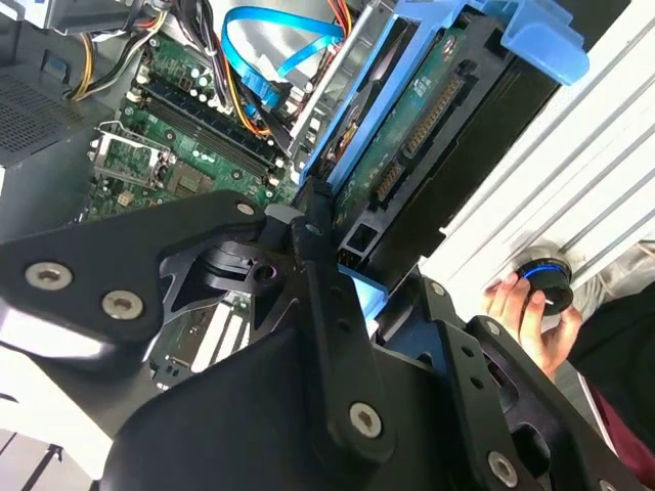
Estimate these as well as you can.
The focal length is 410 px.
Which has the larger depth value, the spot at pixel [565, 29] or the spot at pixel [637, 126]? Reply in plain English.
Between the spot at pixel [565, 29] and the spot at pixel [637, 126], the one lying at greater depth is the spot at pixel [637, 126].
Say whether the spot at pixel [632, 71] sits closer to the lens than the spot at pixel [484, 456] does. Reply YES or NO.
NO
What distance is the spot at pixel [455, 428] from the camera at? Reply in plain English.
The z-distance from the camera to the spot at pixel [455, 428] is 7.3 centimeters.
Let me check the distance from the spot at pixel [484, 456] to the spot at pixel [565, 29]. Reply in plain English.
The estimated distance from the spot at pixel [565, 29] to the spot at pixel [484, 456] is 9.1 centimeters.
